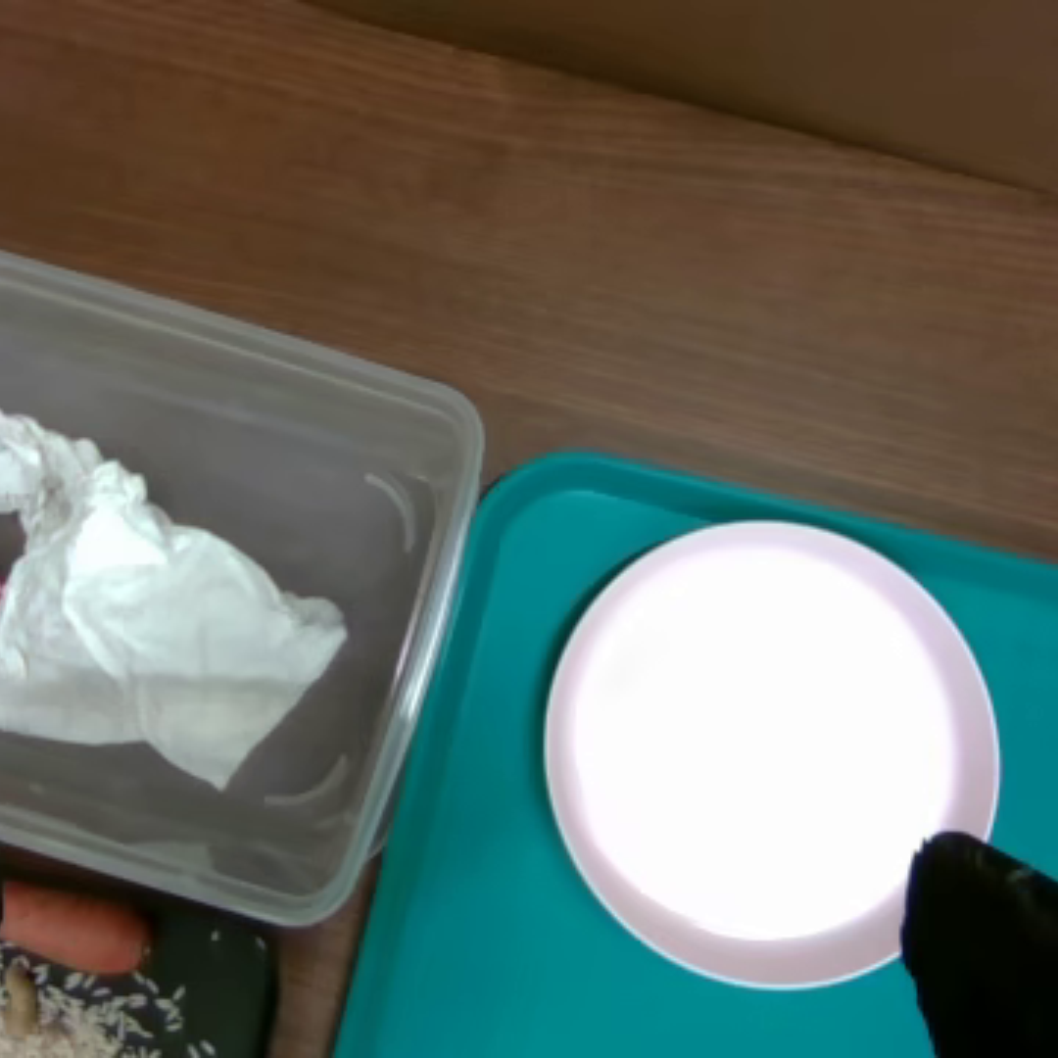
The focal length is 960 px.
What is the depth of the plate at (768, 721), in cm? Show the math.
Physical span ≈ 18.7 cm
Edges: (629, 927), (904, 572)
Span in pixels = sqrt((904 - 629)^2 + (927 - 572)^2) = 449 px
Depth = focal length * physical span / span in pixels = 960 * 18.7 / 449 = 40.0 cm
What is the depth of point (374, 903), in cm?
39.1
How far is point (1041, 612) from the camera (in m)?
0.418
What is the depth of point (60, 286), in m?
0.340
